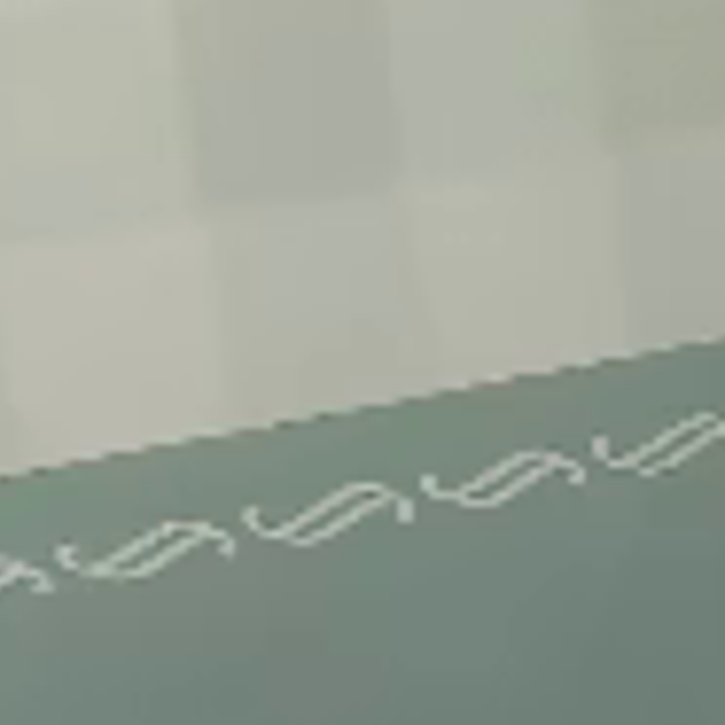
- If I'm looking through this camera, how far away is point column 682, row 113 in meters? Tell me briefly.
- About 0.366 metres from the camera.
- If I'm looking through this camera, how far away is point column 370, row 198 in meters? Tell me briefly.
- About 0.350 metres from the camera.
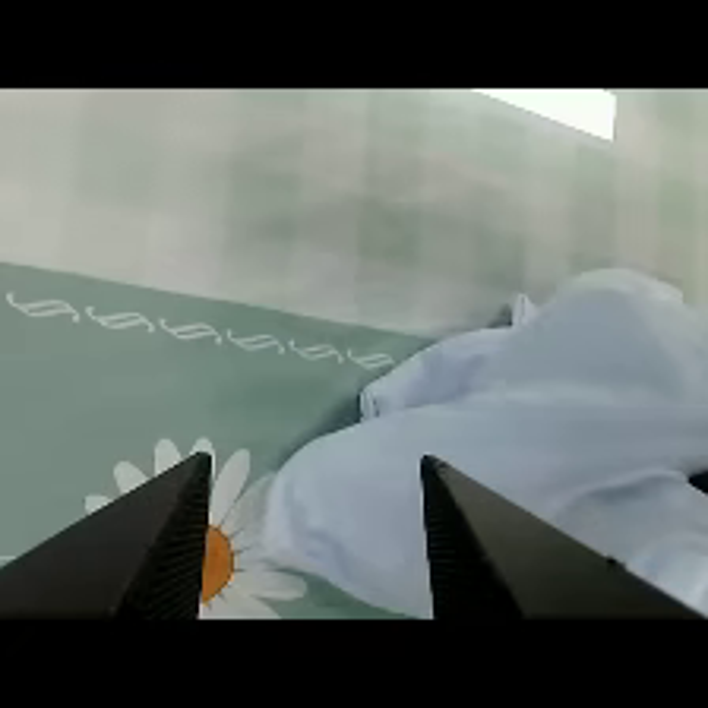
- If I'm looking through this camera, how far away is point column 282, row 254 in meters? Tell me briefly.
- About 0.407 metres from the camera.
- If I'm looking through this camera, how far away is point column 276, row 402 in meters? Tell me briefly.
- About 0.391 metres from the camera.
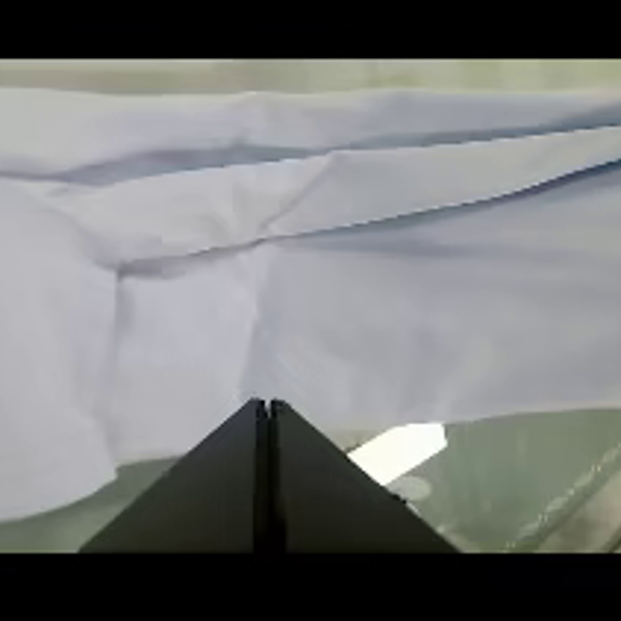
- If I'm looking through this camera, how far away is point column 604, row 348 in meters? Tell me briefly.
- About 0.518 metres from the camera.
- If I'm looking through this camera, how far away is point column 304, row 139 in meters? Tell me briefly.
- About 0.373 metres from the camera.
